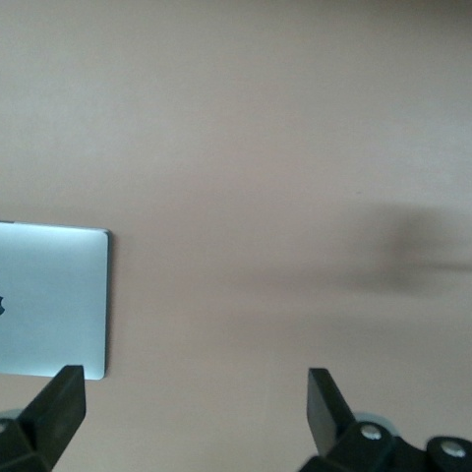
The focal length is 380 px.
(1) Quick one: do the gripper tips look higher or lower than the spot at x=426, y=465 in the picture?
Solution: In the picture, the gripper tips appear higher than the spot at x=426, y=465.
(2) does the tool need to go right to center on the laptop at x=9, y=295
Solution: no
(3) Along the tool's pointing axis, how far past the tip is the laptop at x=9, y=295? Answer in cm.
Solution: The laptop at x=9, y=295 is 34.3 cm ahead.
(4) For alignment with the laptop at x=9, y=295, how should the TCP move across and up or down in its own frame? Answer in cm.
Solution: The gripper should go 27.6 cm left and 5.8 cm down.
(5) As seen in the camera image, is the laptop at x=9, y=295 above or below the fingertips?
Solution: The laptop at x=9, y=295 appears above the fingertips in the camera image.
